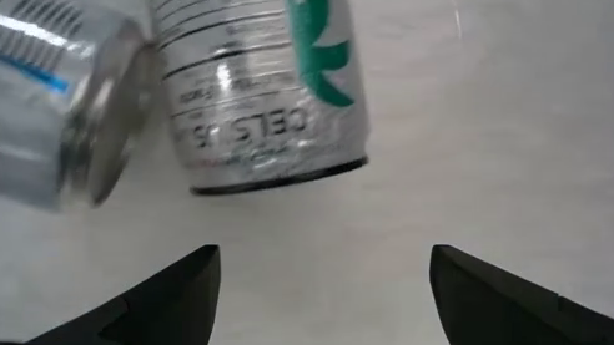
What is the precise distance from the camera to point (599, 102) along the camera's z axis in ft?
0.61

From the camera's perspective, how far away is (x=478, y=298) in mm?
83

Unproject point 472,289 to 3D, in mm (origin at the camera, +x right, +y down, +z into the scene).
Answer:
(35, 25, 85)

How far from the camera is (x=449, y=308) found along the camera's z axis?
0.10 meters

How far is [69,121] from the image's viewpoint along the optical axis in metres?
0.09

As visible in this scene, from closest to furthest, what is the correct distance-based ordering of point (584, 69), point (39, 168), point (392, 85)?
point (39, 168), point (392, 85), point (584, 69)

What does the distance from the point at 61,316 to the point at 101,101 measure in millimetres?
92

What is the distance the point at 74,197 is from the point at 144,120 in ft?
0.17

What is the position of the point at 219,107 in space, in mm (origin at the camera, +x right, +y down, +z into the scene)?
(-20, -15, 92)

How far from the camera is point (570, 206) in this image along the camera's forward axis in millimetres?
186

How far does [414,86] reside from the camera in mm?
164

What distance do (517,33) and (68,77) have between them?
0.17 m

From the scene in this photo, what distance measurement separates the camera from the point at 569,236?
7.38 inches

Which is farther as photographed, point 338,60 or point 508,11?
point 508,11

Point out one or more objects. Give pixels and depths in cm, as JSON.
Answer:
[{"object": "green-leaf can", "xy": [258, 76], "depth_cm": 9.0}]

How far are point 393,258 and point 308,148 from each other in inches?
3.58

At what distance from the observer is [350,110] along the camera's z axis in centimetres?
10.1
